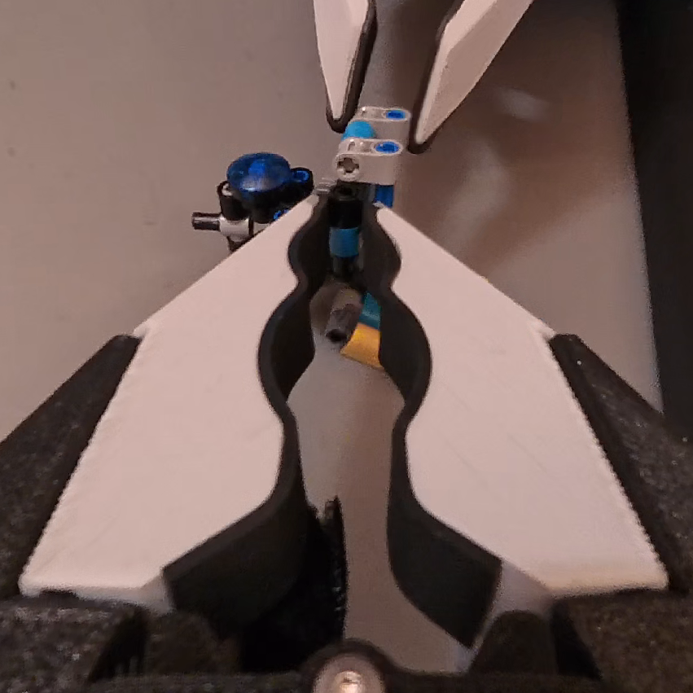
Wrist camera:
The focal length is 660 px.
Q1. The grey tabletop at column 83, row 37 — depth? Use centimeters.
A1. Roughly 22.9 cm.

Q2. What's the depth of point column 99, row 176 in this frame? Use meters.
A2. Roughly 0.208 m.

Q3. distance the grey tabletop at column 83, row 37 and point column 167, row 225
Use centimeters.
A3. Roughly 8.7 cm.

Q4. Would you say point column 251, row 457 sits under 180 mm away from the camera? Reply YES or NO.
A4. YES.

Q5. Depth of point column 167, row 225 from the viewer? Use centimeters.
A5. Roughly 20.7 cm.

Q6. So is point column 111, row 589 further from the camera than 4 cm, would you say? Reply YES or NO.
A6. YES.

